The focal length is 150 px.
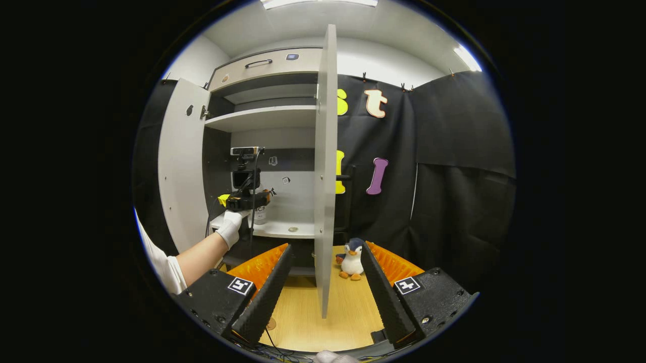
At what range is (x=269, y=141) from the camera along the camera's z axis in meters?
0.577

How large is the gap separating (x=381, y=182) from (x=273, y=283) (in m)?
1.005

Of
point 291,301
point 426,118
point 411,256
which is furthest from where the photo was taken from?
point 411,256

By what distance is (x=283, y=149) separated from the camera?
585 mm

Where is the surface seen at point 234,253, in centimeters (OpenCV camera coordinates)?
(-39.2, 30.3, 53.5)

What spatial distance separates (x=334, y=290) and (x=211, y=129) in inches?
35.40

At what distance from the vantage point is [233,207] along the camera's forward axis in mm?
338

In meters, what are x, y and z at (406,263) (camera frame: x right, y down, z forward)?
(0.066, 0.063, 0.094)

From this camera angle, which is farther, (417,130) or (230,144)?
(417,130)

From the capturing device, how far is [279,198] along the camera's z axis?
0.640 metres

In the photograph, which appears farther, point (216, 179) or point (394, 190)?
point (394, 190)

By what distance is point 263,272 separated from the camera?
0.094m

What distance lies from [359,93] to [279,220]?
102.8 cm

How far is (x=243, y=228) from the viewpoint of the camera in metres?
0.357

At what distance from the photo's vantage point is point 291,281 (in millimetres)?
557

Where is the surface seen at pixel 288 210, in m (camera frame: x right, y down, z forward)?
(-0.148, 0.083, 0.635)

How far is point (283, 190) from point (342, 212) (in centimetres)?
48.5

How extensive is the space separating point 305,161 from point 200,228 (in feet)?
1.731

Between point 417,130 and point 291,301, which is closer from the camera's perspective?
point 291,301

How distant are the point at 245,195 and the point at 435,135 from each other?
1.102 meters

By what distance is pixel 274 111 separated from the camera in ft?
1.186

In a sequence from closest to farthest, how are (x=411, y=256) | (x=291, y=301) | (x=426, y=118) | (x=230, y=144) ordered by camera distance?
1. (x=291, y=301)
2. (x=230, y=144)
3. (x=426, y=118)
4. (x=411, y=256)

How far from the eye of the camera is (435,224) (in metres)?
0.802
